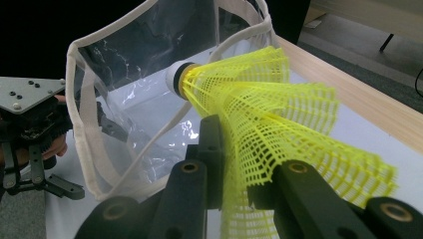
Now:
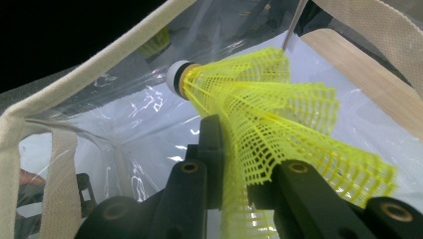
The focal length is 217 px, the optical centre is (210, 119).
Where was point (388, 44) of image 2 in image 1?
[246, 16]
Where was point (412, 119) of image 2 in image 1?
[320, 78]
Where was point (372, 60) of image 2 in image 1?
[297, 47]
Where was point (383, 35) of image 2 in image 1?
[243, 12]
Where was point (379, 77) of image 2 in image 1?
[300, 56]
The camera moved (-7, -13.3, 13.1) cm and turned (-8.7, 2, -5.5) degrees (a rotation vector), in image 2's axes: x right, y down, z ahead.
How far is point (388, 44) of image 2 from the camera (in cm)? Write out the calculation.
In image 1: (246, 16)
Lens distortion: small
With the camera's turn undone = (246, 16) rotated by (8.7, -2, 5.5) degrees = (253, -23)
Disparity in x = 253 − 388 = -135 px
Pixels from centre = 253 − 210 = 43 px
Depth = (focal length × move right − pixels from centre × move ahead) / disparity = (217 × (-7) − 43 × 13.1) / (-135) = (-1519 − 563.3) / (-135) = -2082.3 / (-135) = 15.4 cm
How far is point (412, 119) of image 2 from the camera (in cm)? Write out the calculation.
In image 1: (320, 78)
Lens distortion: small
With the camera's turn undone = (320, 78) rotated by (8.7, -2, 5.5) degrees = (320, 55)
Disparity in x = 320 − 412 = -92 px
Pixels from centre = 320 − 210 = 110 px
Depth = (focal length × move right − pixels from centre × move ahead) / disparity = (217 × (-7) − 110 × 13.1) / (-92) = (-1519 − 1441) / (-92) = -2960 / (-92) = 32.2 cm
